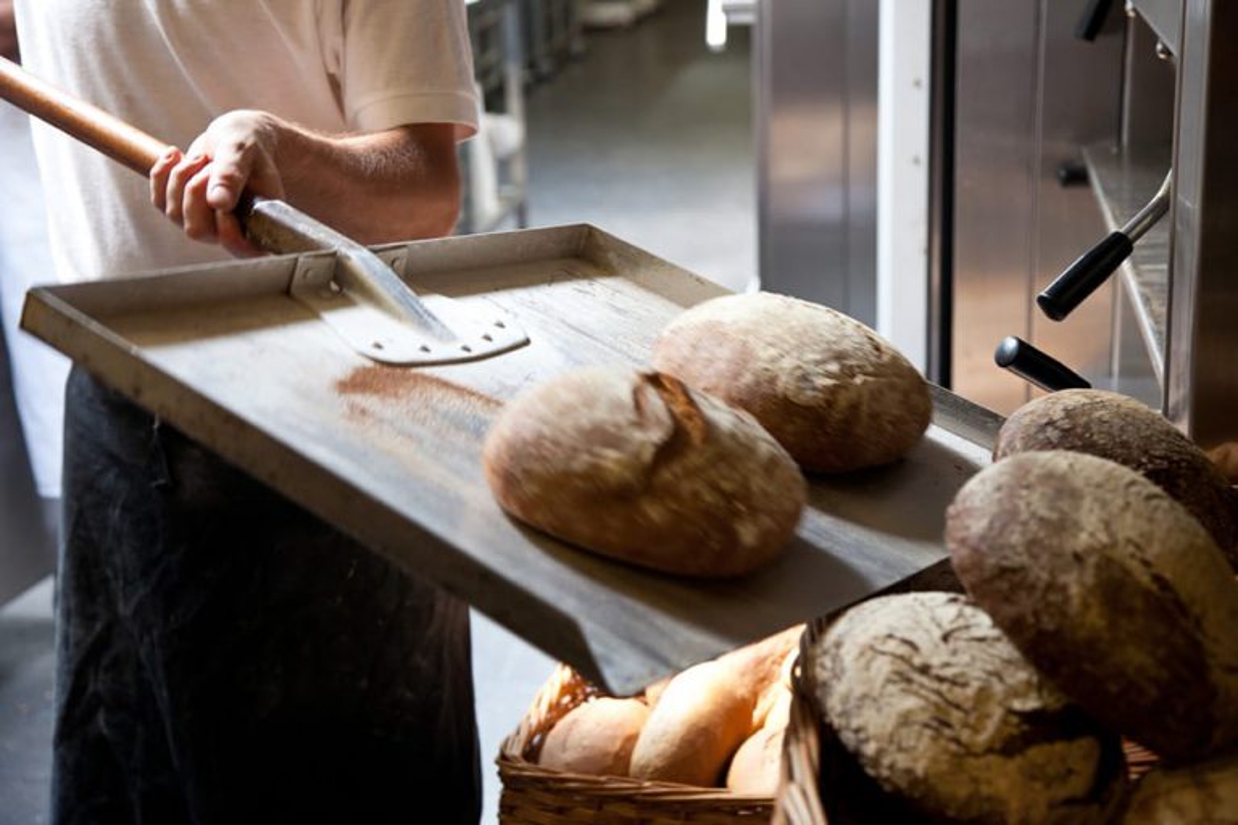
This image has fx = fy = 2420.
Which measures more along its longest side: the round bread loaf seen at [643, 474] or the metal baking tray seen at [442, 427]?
The metal baking tray is physically larger.
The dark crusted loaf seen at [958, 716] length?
About 0.23m.
